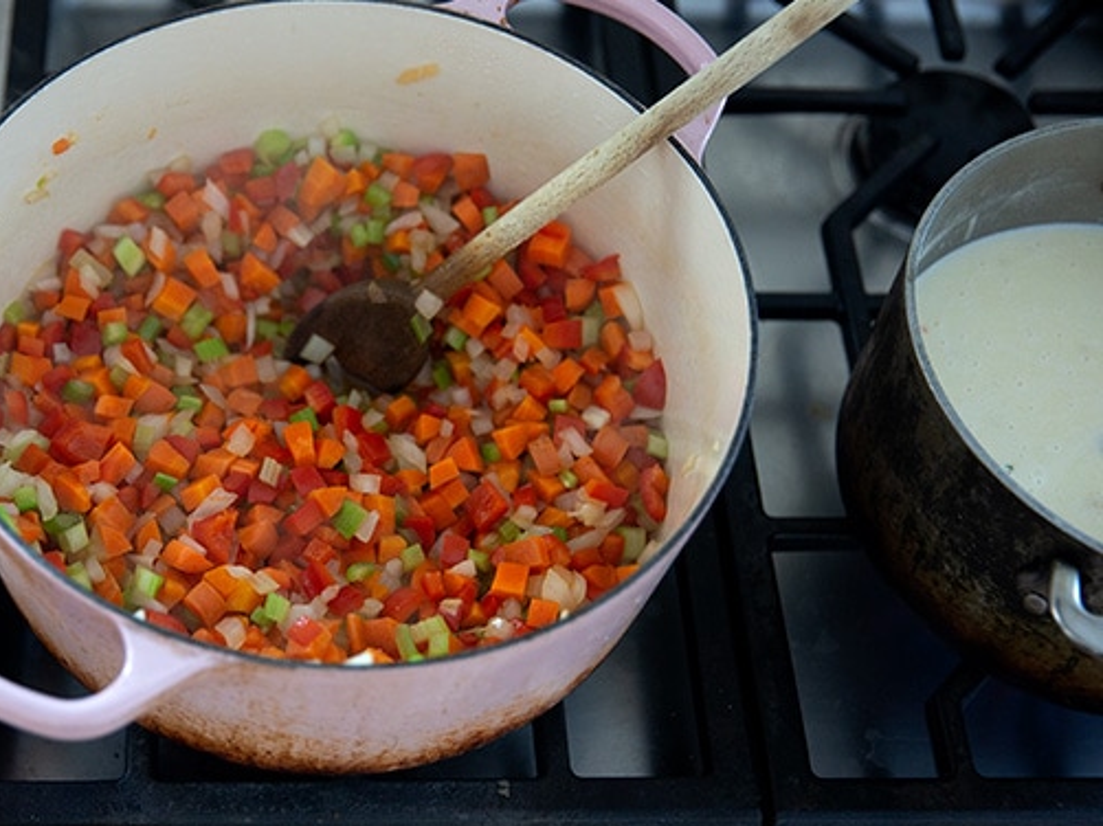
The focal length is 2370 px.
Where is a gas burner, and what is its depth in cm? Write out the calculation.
Pixel: (941, 124)
Edge pixels: (860, 179), (1009, 91)
Size in the image = √((1009 - 860)² + (179 - 91)²) = 173 px
True size ≈ 7.6 cm
Distance from the camera = focal length · true size / size in the image = 2370 · 7.6 / 173 = 104.1 cm
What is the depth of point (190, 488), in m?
0.921
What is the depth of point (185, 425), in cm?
95.2
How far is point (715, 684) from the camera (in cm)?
90.6
